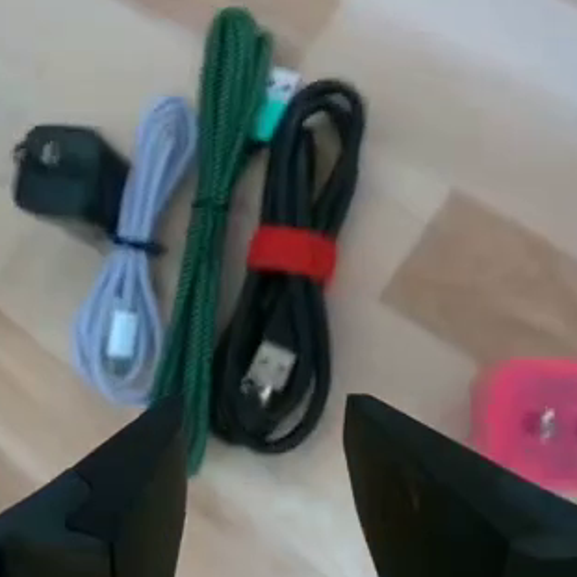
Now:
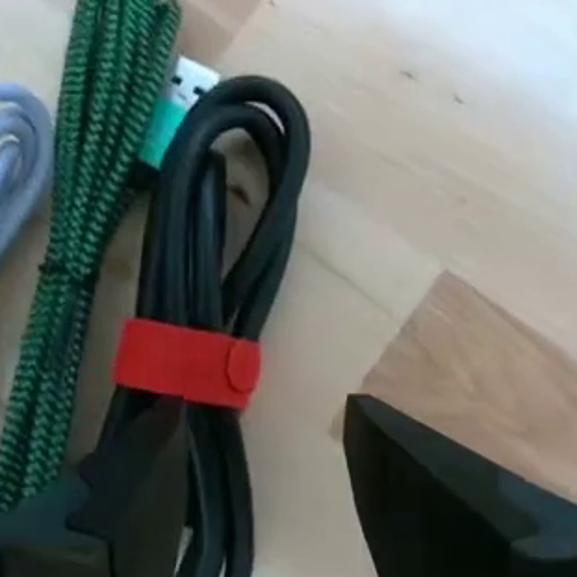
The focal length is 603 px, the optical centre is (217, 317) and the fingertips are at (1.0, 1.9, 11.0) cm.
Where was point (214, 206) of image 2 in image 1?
[306, 161]
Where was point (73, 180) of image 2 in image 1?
[212, 151]
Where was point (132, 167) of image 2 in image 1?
[246, 142]
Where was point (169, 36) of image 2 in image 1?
[266, 56]
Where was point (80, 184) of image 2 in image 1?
[216, 153]
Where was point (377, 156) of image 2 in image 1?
[411, 120]
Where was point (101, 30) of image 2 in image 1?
[223, 57]
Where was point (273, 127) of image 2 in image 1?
[342, 108]
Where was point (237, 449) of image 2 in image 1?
[319, 304]
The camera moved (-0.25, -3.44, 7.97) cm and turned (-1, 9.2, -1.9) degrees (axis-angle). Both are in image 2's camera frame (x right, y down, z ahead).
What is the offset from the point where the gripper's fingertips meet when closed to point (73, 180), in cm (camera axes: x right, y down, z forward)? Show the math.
In image 1: (212, 151)
Lens distortion: small
Without the rotation = (212, 151) rotated by (1, -9.2, 1.9) degrees = (120, 136)
Shift in x = 120 - 73 = 47 px
Pixels from centre = 120 - 217 = -97 px
Depth = (focal length * move right - pixels from centre * move ahead) / shift = (603 * (-0.25) - (-97) * 7.97) / 47 = (-150.75 - (-773.09)) / 47 = 622.34 / 47 = 13.2 cm
Right of the camera = (x - centre x) * depth / focal length = (73 - 217) * 13.2 / 603 = -3.2 cm
Down from the camera = (y - centre y) * depth / focal length = (180 - 317) * 13.2 / 603 = -3.0 cm
Offset = (right, down, depth) - fingertips = (-3.2, -3.0, 13.2) - (1.0, 1.9, 11.0) = (-4.2, -4.9, 2.2) cm
Between the fingers? no
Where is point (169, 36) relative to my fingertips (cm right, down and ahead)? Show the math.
In image 1: (266, 56)
Lens distortion: small, but the parallax is too slight for a reliable depth
Estimated depth: about 14.1 cm
Right of the camera = (x - centre x) * depth / focal length = (169 - 217) * 14.1 / 603 = -1.1 cm
Down from the camera = (y - centre y) * depth / focal length = (36 - 317) * 14.1 / 603 = -6.6 cm
Offset = (right, down, depth) - fingertips = (-1.1, -6.6, 14.1) - (1.0, 1.9, 11.0) = (-2.1, -8.5, 3.1) cm
Between the fingers? no
